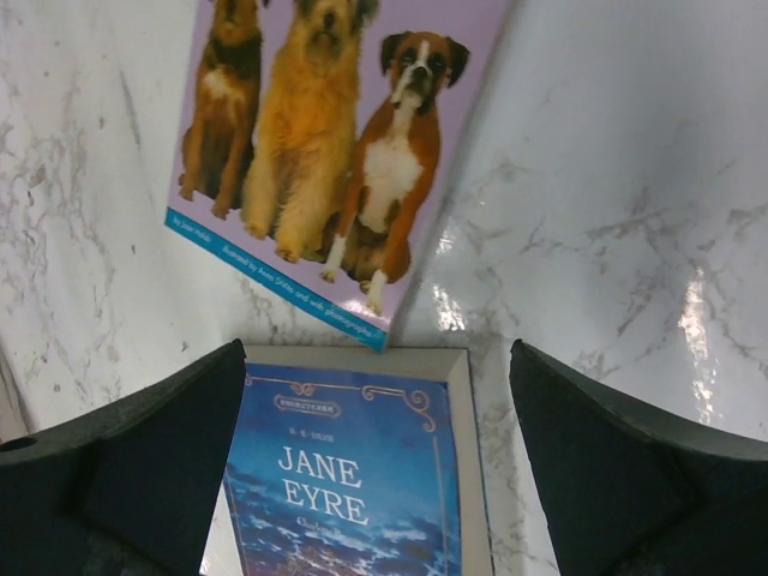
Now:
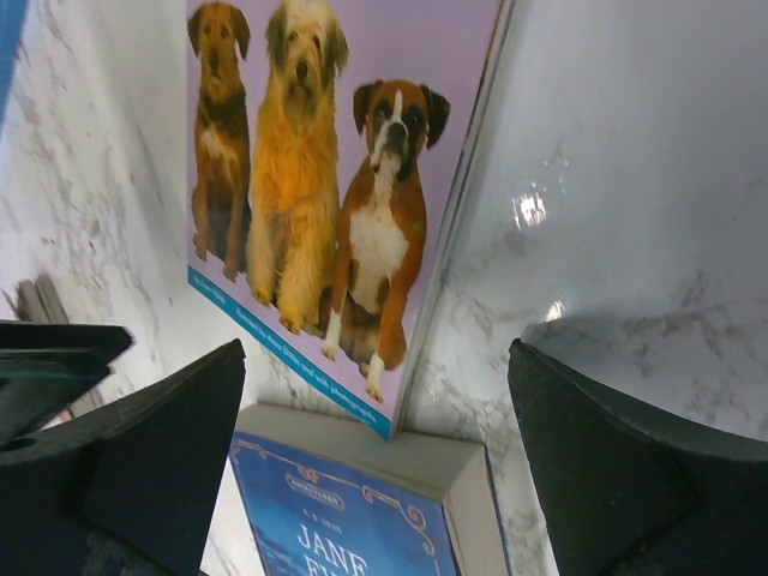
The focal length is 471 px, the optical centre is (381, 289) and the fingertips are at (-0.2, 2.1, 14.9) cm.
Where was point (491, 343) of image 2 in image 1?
[480, 258]
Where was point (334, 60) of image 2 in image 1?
[363, 13]
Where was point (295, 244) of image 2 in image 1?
[302, 176]
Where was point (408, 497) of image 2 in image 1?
[413, 384]
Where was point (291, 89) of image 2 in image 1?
[315, 36]
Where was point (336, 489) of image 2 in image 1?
[333, 396]
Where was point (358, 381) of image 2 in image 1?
[356, 298]
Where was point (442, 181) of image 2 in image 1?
[455, 116]
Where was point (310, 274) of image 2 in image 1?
[316, 203]
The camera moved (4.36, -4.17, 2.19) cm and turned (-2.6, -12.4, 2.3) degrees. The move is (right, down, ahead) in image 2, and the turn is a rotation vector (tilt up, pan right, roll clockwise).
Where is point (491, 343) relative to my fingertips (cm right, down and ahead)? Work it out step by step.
Match in image 1: (480, 258)
Lens distortion: small
Corrected for the turn = (480, 258) rotated by (2.6, 12.4, -2.3) degrees = (592, 227)
Parallax in y = 227 - 343 = -116 px
Pixels from centre = 227 - 289 = -62 px
Depth = (focal length * move down - pixels from centre * move ahead) / parallax = (471 * (-4.17) - (-62) * 2.19) / (-116) = (-1964.07 - (-135.78)) / (-116) = -1828.29 / (-116) = 15.8 cm
Right of the camera = (x - centre x) * depth / focal length = (491 - 381) * 15.8 / 471 = 3.7 cm
Down from the camera = (y - centre y) * depth / focal length = (343 - 289) * 15.8 / 471 = 1.8 cm
Offset = (right, down, depth) - fingertips = (3.7, 1.8, 15.8) - (-0.2, 2.1, 14.9) = (3.9, -0.3, 0.9) cm
Between the fingers? maybe
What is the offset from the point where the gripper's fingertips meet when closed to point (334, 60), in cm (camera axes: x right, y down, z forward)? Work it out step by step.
Match in image 1: (363, 13)
Lens distortion: small
Corrected for the turn = (363, 13) rotated by (2.6, 12.4, -2.3) degrees = (455, -22)
Parallax in x = 455 - 334 = 121 px
Pixels from centre = 455 - 381 = 74 px
Depth = (focal length * move right - pixels from centre * move ahead) / parallax = (471 * 4.36 - 74 * 2.19) / 121 = (2053.56 - 162.06) / 121 = 1891.5 / 121 = 15.6 cm
Right of the camera = (x - centre x) * depth / focal length = (334 - 381) * 15.6 / 471 = -1.6 cm
Down from the camera = (y - centre y) * depth / focal length = (60 - 289) * 15.6 / 471 = -7.6 cm
Offset = (right, down, depth) - fingertips = (-1.6, -7.6, 15.6) - (-0.2, 2.1, 14.9) = (-1.4, -9.7, 0.7) cm
Between the fingers? no
